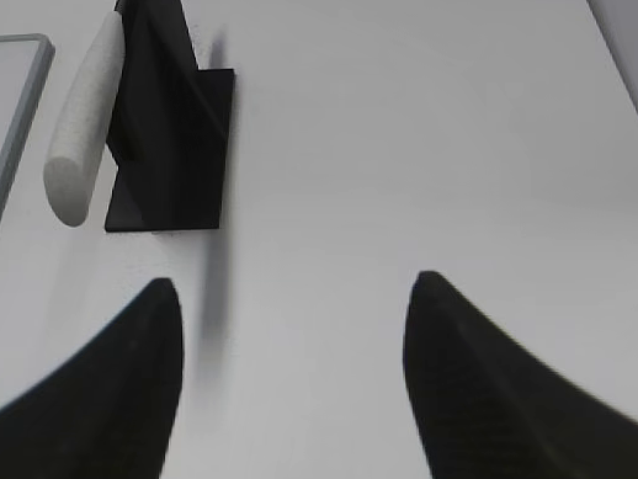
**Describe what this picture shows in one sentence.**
A black stand with a flat base and a pale, rounded cylindrical piece beside it sits at the upper left of a plain light surface, with two dark, blurry gripper fingers at the bottom.

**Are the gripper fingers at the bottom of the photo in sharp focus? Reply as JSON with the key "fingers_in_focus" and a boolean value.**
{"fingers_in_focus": false}

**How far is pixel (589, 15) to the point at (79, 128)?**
0.431 meters

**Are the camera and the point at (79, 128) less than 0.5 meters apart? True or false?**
true

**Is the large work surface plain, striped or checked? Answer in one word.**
Plain

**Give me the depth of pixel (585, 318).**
0.361 meters

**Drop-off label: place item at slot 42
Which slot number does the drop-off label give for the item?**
Slot 42

